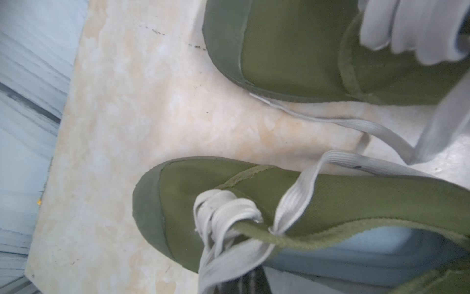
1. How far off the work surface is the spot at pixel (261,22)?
3.8 cm.
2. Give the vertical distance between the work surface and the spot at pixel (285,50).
3.8 cm.
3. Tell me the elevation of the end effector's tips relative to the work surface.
6.3 cm.
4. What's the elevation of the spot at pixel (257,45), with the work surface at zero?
3.6 cm.
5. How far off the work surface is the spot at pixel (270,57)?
3.6 cm.
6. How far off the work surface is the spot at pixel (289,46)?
3.8 cm.
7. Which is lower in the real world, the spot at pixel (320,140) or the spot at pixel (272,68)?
The spot at pixel (320,140).
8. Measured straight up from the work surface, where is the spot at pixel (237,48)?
3.4 cm.
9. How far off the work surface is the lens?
15.1 cm.
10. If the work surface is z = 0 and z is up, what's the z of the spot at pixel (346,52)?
4.9 cm.
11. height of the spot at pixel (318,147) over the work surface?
0.0 cm.
